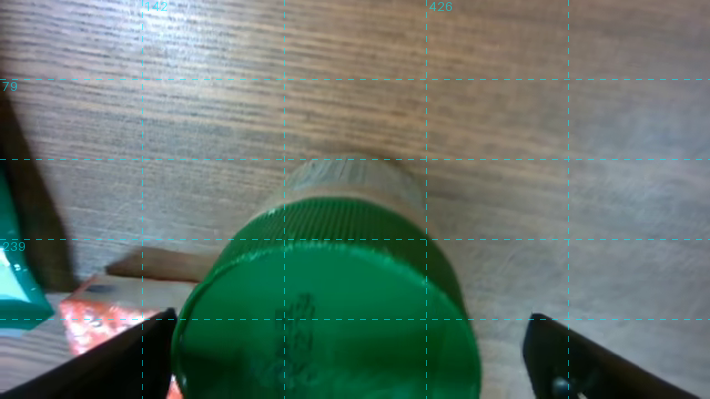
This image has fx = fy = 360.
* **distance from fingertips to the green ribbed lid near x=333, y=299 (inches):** 0.9
